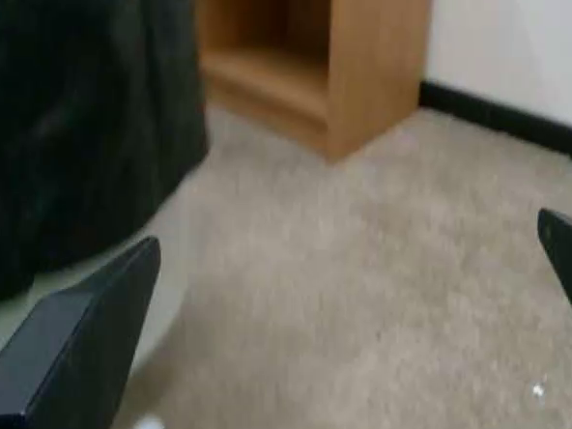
> Say the depth of the bin at x=14, y=81. Report lengths in centimeters. Answer in JSON.
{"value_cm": 24.4}
> Distance of point x=111, y=19 from the lens, in centimeters? Answer in JSON.
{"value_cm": 26.2}
> For this image, determine the depth of point x=239, y=79. Report lengths in centimeters. Answer in JSON.
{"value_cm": 95.0}
> Is point x=42, y=186 nearer to the point the photo was taken from than point x=303, y=83? Answer in JSON.
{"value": true}
> closer one? point x=11, y=220 / point x=570, y=148
Answer in JSON.
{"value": "point x=11, y=220"}
> What's the camera depth reading for point x=184, y=132, in centimeters? Answer in JSON.
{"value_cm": 34.4}
> Between point x=42, y=186 and point x=11, y=220, what's the distance, in centimeters? Answer in JSON.
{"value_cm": 2.1}
